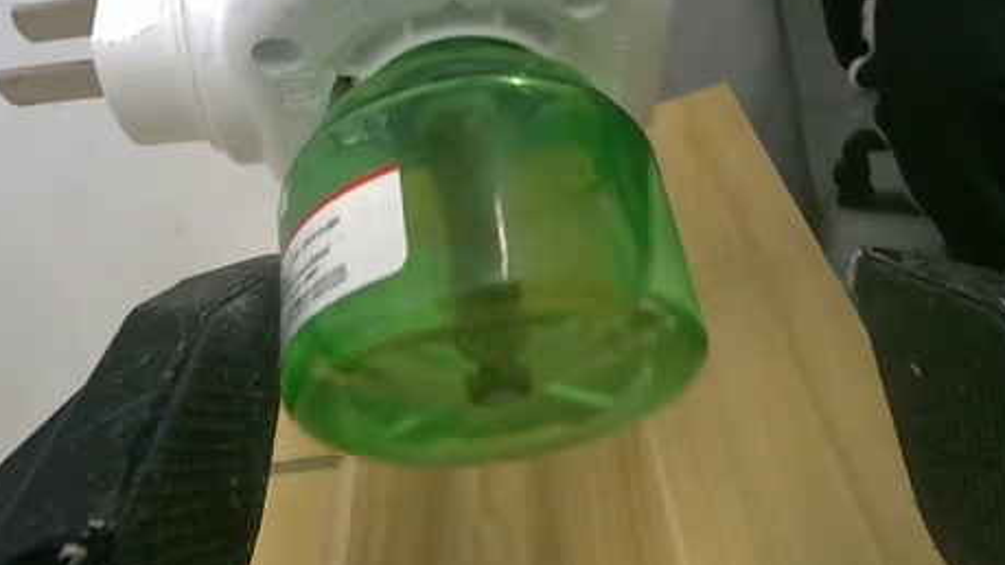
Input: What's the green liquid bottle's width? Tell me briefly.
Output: roughly 4.1 cm
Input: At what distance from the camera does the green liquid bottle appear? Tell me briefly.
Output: Approximately 7.7 cm.
